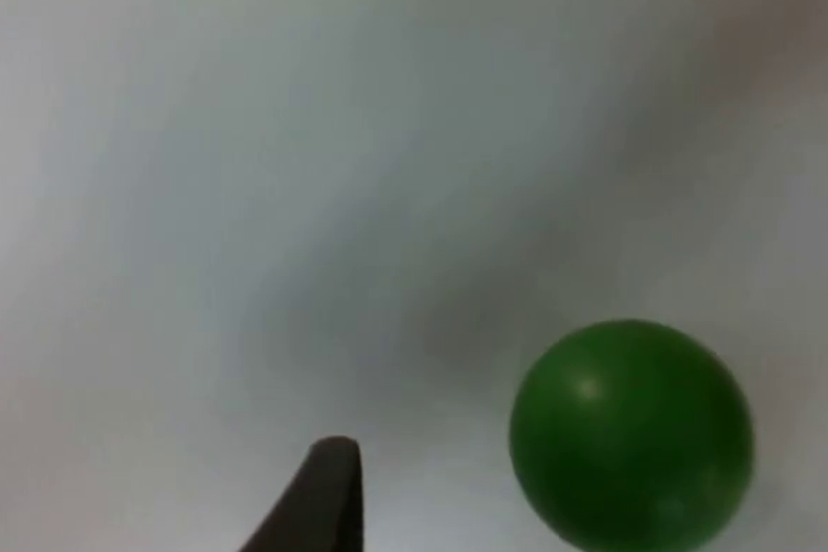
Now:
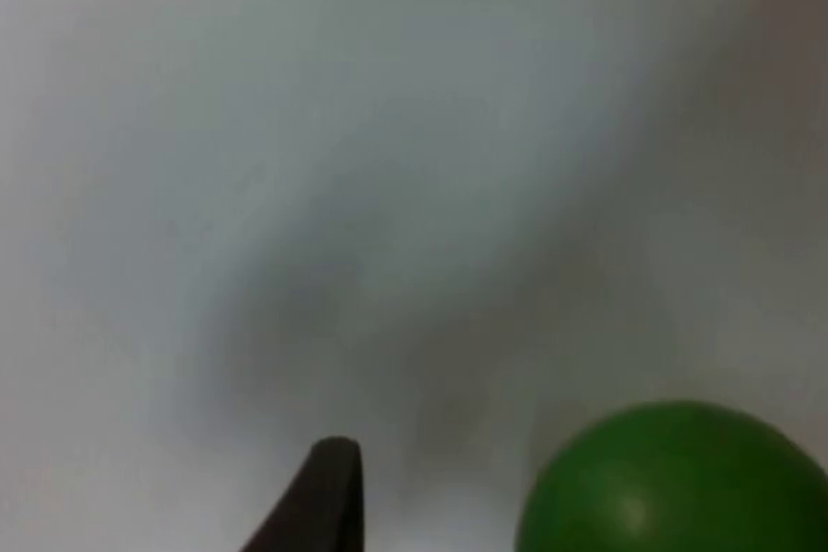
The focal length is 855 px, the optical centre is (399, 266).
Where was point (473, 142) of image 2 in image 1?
[480, 149]
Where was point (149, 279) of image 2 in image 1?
[246, 238]
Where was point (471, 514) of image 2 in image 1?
[474, 418]
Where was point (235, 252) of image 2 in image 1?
[309, 221]
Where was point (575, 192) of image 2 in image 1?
[551, 186]
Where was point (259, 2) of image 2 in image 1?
[333, 49]
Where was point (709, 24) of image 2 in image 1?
[643, 74]
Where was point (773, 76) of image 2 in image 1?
[688, 111]
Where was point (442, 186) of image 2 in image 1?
[457, 179]
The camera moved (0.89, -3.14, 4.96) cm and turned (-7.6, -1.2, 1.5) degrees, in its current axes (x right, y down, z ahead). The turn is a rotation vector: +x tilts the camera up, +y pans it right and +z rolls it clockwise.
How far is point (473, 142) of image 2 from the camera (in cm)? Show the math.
In image 1: (480, 149)
Lens distortion: small
Corrected for the turn = (480, 149) rotated by (7.6, 1.2, -1.5) degrees = (496, 28)
Parallax in y = 28 - 142 = -114 px
Pixels from centre = 28 - 266 = -238 px
Depth = (focal length · move down - pixels from centre · move ahead) / parallax = (855 · (-3.14) - (-238) · 4.96) / (-114) = (-2684.7 - (-1180.48)) / (-114) = -1504.22 / (-114) = 13.2 cm
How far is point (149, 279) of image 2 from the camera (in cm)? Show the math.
In image 1: (246, 238)
Lens distortion: small
Corrected for the turn = (246, 238) rotated by (7.6, 1.2, -1.5) degrees = (260, 127)
Parallax in y = 127 - 279 = -152 px
Pixels from centre = 127 - 266 = -139 px
Depth = (focal length · move down - pixels from centre · move ahead) / parallax = (855 · (-3.14) - (-139) · 4.96) / (-152) = (-2684.7 - (-689.44)) / (-152) = -1995.26 / (-152) = 13.1 cm
